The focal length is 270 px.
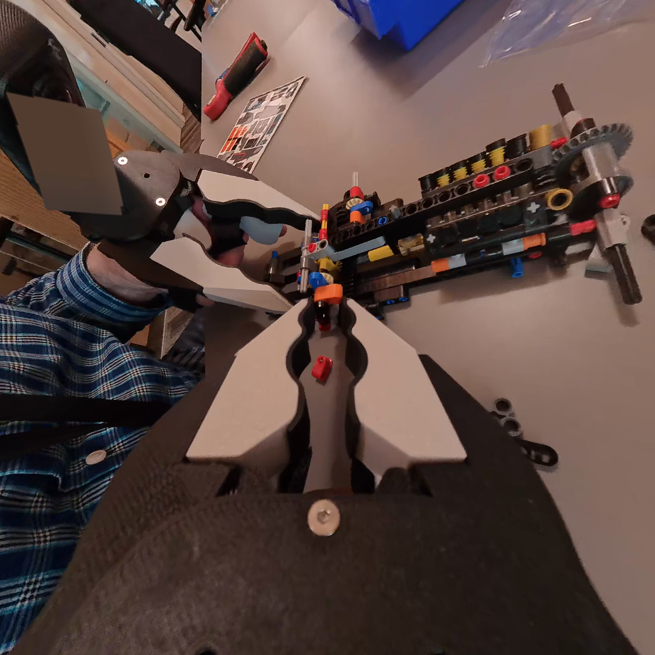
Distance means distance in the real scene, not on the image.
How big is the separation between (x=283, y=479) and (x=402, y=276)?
14.0cm

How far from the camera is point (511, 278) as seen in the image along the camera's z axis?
0.136 meters

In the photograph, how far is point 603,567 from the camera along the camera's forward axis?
0.296ft

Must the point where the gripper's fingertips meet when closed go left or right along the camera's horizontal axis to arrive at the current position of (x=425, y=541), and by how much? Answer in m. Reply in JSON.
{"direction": "right", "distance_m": 0.016}

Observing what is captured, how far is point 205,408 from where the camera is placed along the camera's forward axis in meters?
0.074

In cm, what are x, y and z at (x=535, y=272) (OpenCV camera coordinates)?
(9.9, -2.6, 13.1)

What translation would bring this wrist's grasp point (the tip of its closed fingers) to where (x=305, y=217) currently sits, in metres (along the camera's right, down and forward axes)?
(-0.016, -0.063, 0.041)

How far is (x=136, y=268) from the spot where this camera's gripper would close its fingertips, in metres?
0.125

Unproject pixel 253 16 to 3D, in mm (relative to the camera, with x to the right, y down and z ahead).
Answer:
(-173, -730, 646)

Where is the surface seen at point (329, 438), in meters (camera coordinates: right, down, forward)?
(0.001, 0.066, 0.163)

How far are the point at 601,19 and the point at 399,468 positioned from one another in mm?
260

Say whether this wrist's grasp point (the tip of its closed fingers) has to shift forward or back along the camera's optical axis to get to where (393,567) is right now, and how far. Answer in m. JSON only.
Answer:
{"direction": "back", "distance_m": 0.109}

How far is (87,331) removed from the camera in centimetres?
24.4

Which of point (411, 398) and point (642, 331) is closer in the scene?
point (411, 398)

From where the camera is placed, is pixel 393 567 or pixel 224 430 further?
pixel 224 430

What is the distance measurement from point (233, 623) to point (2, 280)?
3.266 metres

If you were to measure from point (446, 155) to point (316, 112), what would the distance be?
0.660 ft

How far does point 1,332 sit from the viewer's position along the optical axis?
188 mm

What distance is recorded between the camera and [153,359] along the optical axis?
0.249 meters

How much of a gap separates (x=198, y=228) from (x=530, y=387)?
0.224 metres

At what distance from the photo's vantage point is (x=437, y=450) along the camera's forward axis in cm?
6.5

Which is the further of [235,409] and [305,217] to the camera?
[305,217]

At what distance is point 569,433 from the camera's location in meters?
0.106

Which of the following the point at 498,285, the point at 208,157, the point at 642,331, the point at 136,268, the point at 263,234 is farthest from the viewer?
the point at 263,234

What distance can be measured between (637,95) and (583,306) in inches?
4.39

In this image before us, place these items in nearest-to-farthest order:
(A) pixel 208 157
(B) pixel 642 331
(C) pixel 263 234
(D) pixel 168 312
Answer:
(B) pixel 642 331 < (A) pixel 208 157 < (C) pixel 263 234 < (D) pixel 168 312

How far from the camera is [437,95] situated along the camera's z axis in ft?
0.688
